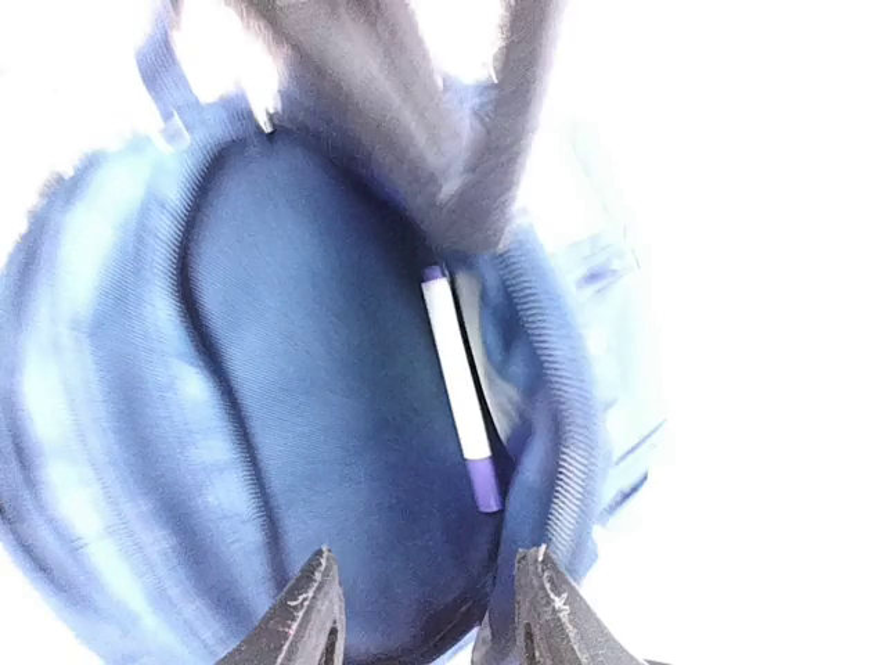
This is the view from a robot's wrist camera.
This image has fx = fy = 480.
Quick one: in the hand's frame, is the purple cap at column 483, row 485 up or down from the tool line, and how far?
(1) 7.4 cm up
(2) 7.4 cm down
2
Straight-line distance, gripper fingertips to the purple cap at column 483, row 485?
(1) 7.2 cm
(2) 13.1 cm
2
